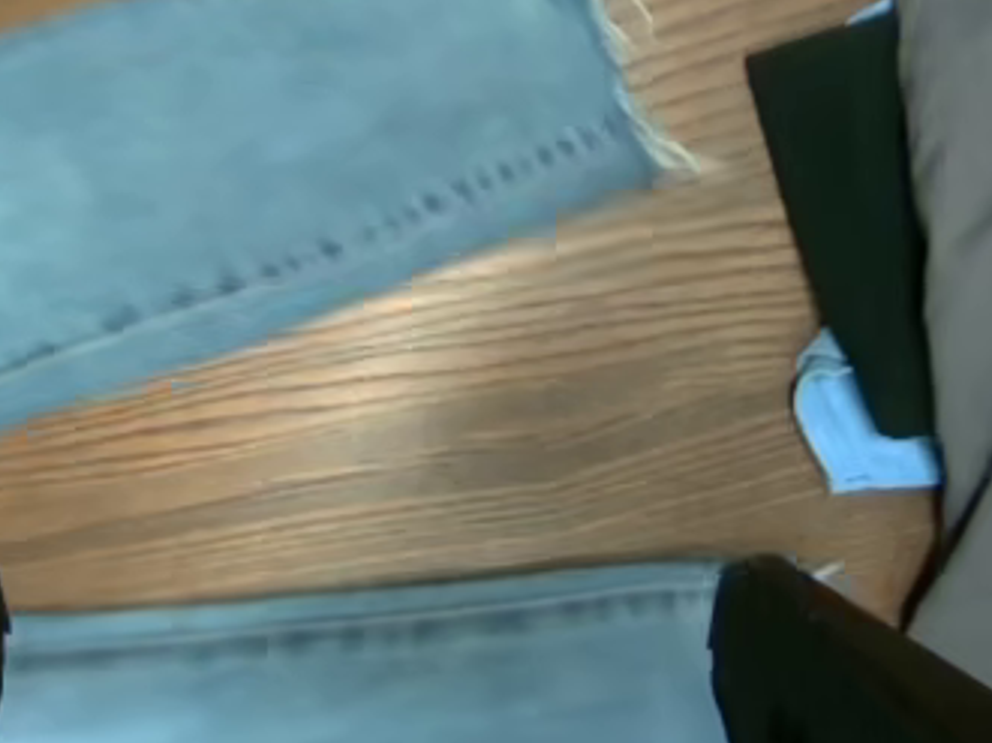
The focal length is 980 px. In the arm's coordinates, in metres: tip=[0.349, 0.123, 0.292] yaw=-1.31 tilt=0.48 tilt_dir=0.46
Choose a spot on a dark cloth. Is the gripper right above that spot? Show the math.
Dark cloth: at (828, 100)
Going straight down, the gripper lands at: (435, 360)
Error right in the image ≈ 0.151 m
Error up in the image ≈ 0.104 m
Image right, in the arm's axes = (cos(yaw), sin(yaw)) = (cos(-1.31), sin(-1.31)) = (0.258, -0.966)
Image up, in the arm's axes = (-sin(yaw), cos(yaw)) = (0.966, 0.258)
Move = error right × image right + error up × image up = 0.151 × (0.258, -0.966) + 0.104 × (0.966, 0.258) = (0.139, -0.119) m
Goal = tip + move = (0.349, 0.123) + (0.139, -0.119) = (0.488, 0.004) m
Length of the move = √(0.139² + (-0.119)²) = 0.183 m
Lined up (within 0.02 m)? 0.183 ≥ 0.02, so no
